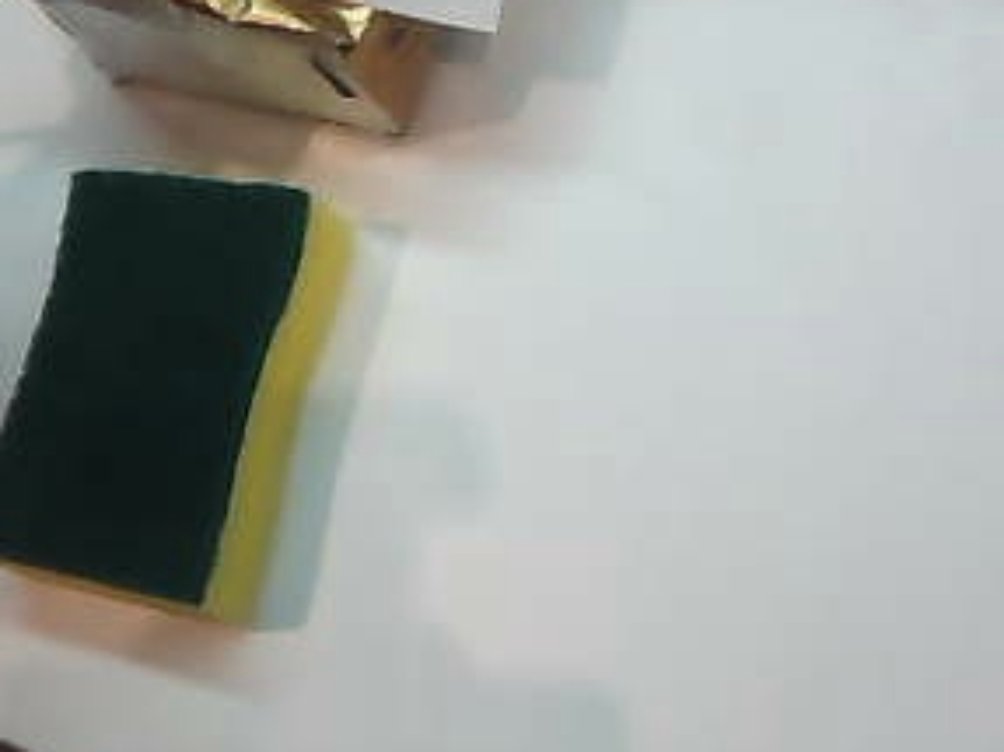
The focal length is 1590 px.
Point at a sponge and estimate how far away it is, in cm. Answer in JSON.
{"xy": [138, 470], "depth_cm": 37.6}
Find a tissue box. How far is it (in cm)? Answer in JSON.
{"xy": [323, 57], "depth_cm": 36.7}
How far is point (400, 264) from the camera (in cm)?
39.5
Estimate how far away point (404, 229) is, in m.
0.40
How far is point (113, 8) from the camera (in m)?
0.39
